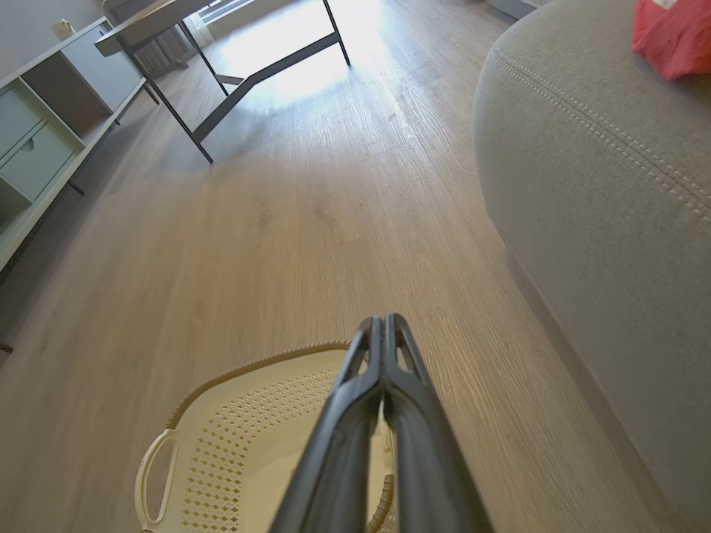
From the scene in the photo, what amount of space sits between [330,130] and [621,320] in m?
1.108

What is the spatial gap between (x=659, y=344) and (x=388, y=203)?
26.83 inches

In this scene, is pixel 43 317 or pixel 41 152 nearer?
pixel 43 317

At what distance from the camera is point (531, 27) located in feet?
1.178

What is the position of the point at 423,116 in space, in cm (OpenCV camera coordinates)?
(19.5, -42.8, 103.4)

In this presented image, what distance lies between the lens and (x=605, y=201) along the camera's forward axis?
23.1 centimetres

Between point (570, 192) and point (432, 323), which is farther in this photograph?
point (432, 323)

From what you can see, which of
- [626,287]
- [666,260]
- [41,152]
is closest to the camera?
[666,260]

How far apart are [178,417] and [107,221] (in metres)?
1.256

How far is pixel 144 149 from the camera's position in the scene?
1855 millimetres

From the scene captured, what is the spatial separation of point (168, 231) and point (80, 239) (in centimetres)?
52.3

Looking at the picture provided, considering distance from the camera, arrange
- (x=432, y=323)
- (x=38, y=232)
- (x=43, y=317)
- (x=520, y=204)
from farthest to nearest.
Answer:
(x=38, y=232)
(x=43, y=317)
(x=432, y=323)
(x=520, y=204)

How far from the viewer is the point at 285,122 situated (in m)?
1.396

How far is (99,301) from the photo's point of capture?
109.1 cm

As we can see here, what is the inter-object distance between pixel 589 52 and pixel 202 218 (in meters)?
1.104

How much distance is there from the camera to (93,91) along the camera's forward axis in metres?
1.758

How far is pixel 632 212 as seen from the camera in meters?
0.211

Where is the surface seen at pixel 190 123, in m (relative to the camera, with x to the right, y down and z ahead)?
(-0.805, -0.705, 1.844)

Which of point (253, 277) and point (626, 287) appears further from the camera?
point (253, 277)

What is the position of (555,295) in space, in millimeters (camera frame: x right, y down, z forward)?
(198, 29, 351)

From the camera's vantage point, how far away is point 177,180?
4.728 feet

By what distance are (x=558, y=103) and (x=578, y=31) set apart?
84 millimetres

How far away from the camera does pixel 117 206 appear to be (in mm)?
1508
